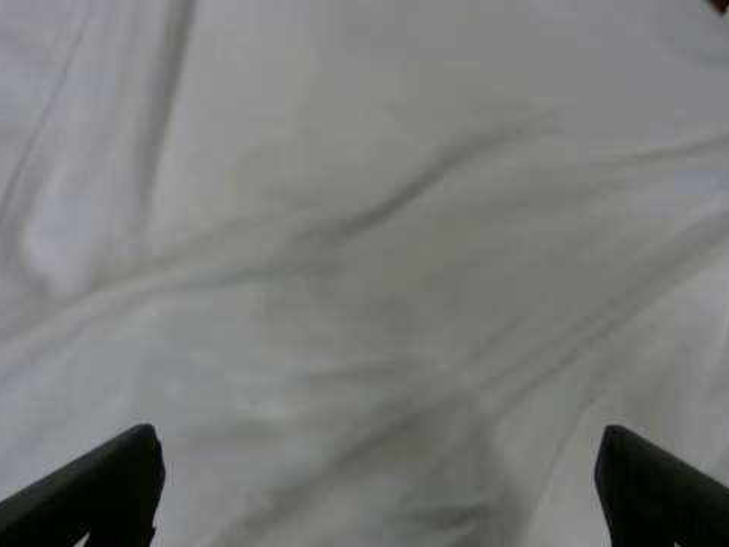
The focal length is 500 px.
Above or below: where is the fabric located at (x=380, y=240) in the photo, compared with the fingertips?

above

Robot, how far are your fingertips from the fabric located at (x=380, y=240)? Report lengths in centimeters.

16.5

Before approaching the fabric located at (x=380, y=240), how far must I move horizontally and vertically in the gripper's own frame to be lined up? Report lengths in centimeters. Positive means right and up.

-0.1, -2.3

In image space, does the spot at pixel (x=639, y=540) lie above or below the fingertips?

below

